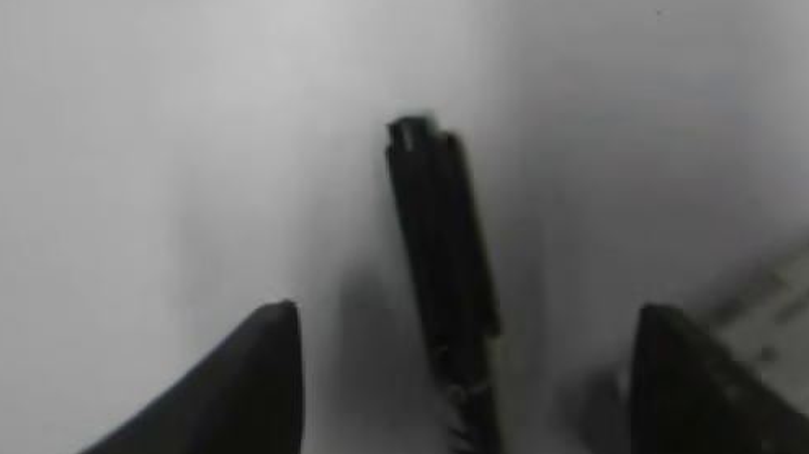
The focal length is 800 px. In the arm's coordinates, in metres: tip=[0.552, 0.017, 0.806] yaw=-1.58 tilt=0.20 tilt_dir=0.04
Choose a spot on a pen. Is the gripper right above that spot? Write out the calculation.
Pen: pixel (453, 324)
Spot straight below the gripper: (464, 311)
Error right in the picture: about -0.002 m
Error up in the picture: about -0.002 m
Picture right, in the arm's axes = (cos(yaw), sin(yaw)) = (cos(-1.58), sin(-1.58)) = (-0.009, -1.000)
Picture up, in the arm's axes = (-sin(yaw), cos(yaw)) = (1.000, -0.009)
Move = error right * picture right + error up * picture up = -0.002 * (-0.009, -1.000) + (-0.002) * (1.000, -0.009) = (-0.002, 0.002) m
Goal = tip + move = (0.552, 0.017) + (-0.002, 0.002) = (0.550, 0.019) m
Distance to move = sqrt((-0.002)^2 + 0.002^2) = 0.003 m
Lined up (within 0.02 m)? 0.003 < 0.02, so yes
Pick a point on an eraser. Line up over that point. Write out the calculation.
Eraser: pixel (801, 296)
Spot straight below the gripper: (464, 311)
Error right in the picture: about 0.063 m
Error up in the picture: about 0.004 m
Picture right, in the arm's axes = (cos(yaw), sin(yaw)) = (cos(-1.58), sin(-1.58)) = (-0.009, -1.000)
Picture up, in the arm's axes = (-sin(yaw), cos(yaw)) = (1.000, -0.009)
Move = error right * picture right + error up * picture up = 0.063 * (-0.009, -1.000) + 0.004 * (1.000, -0.009) = (0.003, -0.063) m
Goal = tip + move = (0.552, 0.017) + (0.003, -0.063) = (0.555, -0.046) m
Distance to move = sqrt(0.003^2 + (-0.063)^2) = 0.063 m
Lined up before the move (within 0.02 m)? 0.063 >= 0.02, so no
